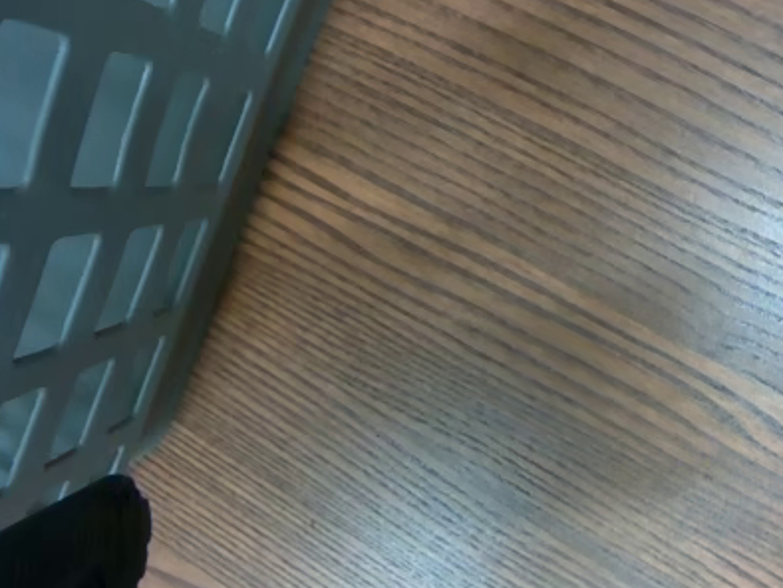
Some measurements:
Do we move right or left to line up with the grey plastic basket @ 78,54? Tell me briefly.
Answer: Left, judging by the image.
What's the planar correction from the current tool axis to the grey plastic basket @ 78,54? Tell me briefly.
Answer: You'd move 6.9 cm to the left and 6.0 cm up.
